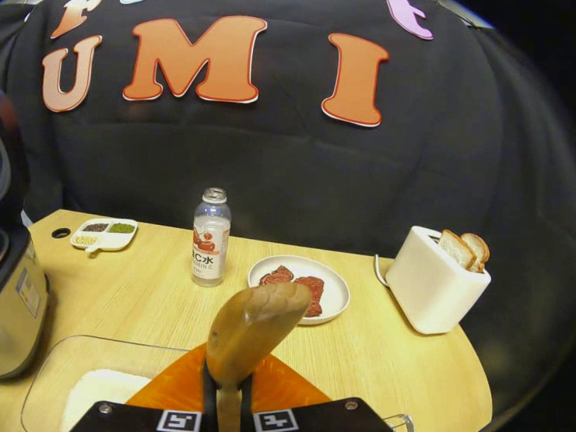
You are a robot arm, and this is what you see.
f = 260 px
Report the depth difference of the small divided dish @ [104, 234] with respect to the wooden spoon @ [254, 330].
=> 43.8 centimeters
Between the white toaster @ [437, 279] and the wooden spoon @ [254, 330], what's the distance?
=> 45.5 centimeters
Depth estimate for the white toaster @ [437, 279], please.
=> 40.5 centimeters
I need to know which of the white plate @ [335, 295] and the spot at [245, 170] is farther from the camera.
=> The spot at [245, 170]
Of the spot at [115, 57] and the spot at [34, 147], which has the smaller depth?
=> The spot at [115, 57]
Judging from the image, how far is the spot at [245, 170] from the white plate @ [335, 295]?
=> 42.4 centimeters
